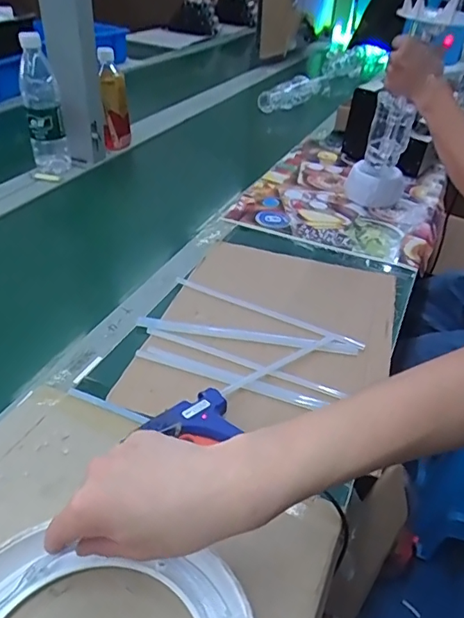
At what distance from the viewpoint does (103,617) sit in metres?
0.35

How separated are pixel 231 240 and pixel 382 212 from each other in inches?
12.32

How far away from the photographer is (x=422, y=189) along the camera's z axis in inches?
41.06

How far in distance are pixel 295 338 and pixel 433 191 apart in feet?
2.05

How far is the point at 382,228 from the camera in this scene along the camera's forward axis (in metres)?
0.88

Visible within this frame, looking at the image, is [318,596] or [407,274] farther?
[407,274]

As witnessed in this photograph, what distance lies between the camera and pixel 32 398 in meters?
0.52

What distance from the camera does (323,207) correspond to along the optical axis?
935 millimetres

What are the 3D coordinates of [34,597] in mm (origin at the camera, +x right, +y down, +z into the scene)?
(-143, 211, 361)

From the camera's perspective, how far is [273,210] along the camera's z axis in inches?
35.79

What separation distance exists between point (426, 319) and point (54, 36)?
35.46 inches

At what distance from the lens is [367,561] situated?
1085 millimetres

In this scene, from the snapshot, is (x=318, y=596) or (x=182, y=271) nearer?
(x=318, y=596)

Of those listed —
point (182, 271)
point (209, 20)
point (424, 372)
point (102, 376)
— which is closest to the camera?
point (424, 372)

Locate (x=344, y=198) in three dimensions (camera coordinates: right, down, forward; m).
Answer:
(0.216, -0.211, 0.963)

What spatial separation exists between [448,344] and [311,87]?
91.9 cm

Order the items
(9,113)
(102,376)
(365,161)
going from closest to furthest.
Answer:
(102,376) < (365,161) < (9,113)

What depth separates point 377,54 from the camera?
90.89 inches

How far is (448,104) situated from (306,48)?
164.3cm

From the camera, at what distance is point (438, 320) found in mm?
1060

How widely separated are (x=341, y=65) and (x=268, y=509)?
1956 mm

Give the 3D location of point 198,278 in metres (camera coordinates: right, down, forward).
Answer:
(-0.047, -0.041, 0.700)

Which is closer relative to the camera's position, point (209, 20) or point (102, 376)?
point (102, 376)
